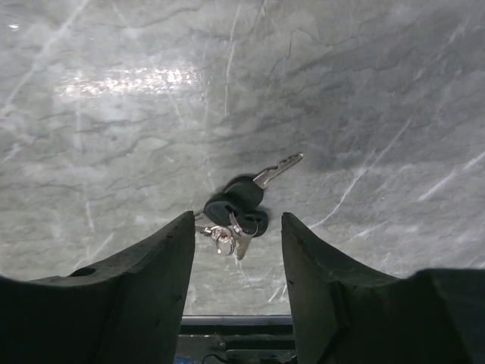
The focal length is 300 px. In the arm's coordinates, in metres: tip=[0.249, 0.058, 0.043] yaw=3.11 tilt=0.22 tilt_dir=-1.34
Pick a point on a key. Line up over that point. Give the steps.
Key: at (246, 187)
Going straight down, the gripper lands at: (242, 179)
Error right in the image ≈ 0.002 m
Error up in the image ≈ -0.005 m
Image right, in the arm's axes = (cos(yaw), sin(yaw)) = (cos(3.11), sin(3.11)) = (-1.000, 0.032)
Image up, in the arm's axes = (-sin(yaw), cos(yaw)) = (-0.032, -1.000)
Move = error right × image right + error up × image up = 0.002 × (-1.000, 0.032) + (-0.005) × (-0.032, -1.000) = (-0.002, 0.005) m
Target = tip + move = (0.249, 0.058) + (-0.002, 0.005) = (0.247, 0.063) m
Distance to move = √((-0.002)² + 0.005²) = 0.005 m
Lined up to begin with (within 0.02 m)? 0.005 < 0.02, so yes
